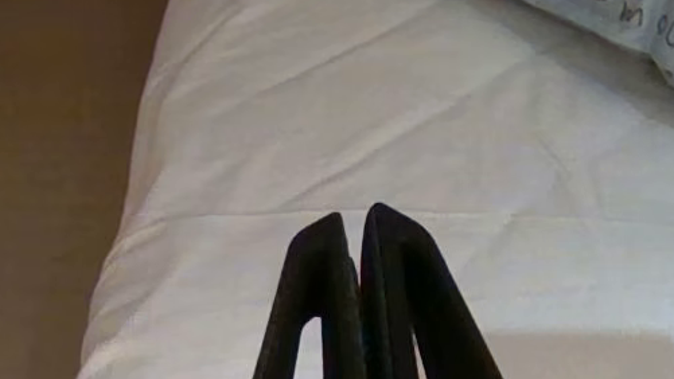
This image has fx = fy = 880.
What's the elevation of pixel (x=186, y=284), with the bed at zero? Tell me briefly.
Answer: It's 0 mm up.
